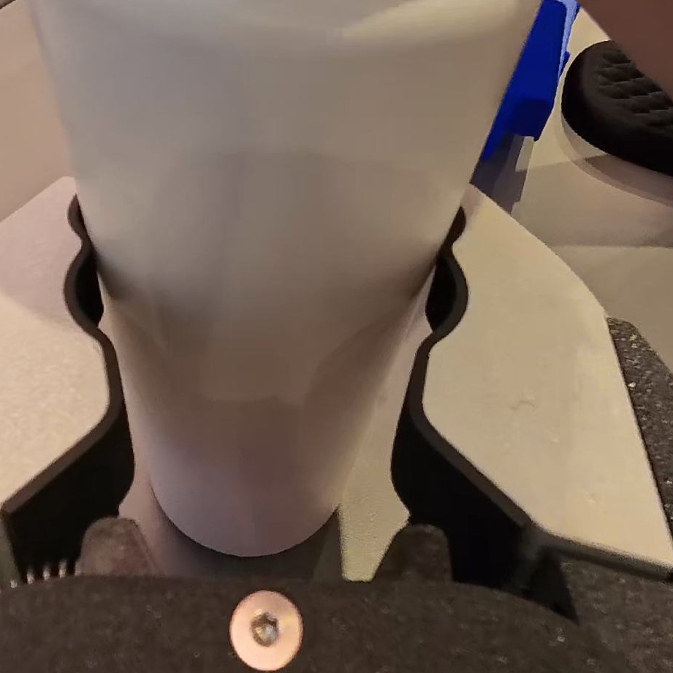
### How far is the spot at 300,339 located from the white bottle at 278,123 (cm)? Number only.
4.4

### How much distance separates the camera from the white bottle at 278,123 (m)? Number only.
0.063

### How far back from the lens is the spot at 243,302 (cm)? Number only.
9.1

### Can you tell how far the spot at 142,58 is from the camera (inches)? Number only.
2.3

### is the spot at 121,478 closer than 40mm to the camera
no

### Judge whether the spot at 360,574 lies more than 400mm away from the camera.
no

